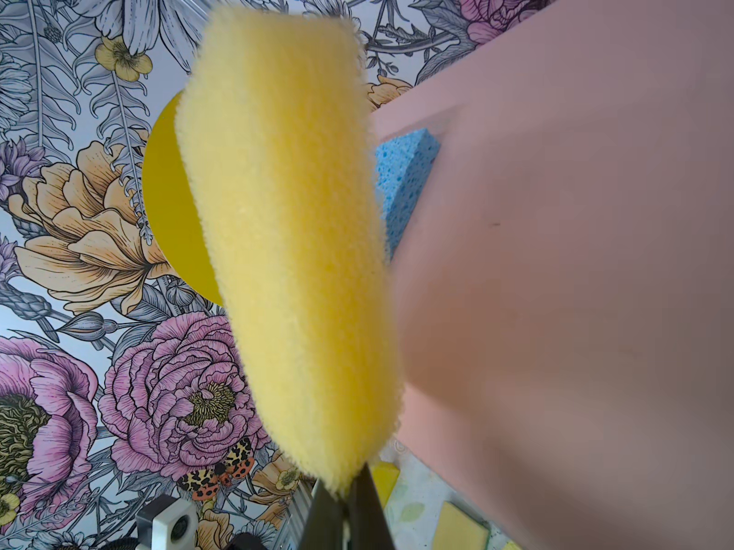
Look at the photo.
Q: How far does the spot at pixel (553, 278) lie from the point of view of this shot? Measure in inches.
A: 4
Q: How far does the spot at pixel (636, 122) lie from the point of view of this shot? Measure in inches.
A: 4
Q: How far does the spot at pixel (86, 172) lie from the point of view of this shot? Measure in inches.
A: 18
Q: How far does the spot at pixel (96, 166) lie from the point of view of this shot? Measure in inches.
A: 18
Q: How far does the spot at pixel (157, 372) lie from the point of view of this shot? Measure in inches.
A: 21
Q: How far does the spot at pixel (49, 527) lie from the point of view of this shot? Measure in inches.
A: 19
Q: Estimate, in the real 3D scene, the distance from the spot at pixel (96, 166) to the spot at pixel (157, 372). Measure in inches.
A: 14
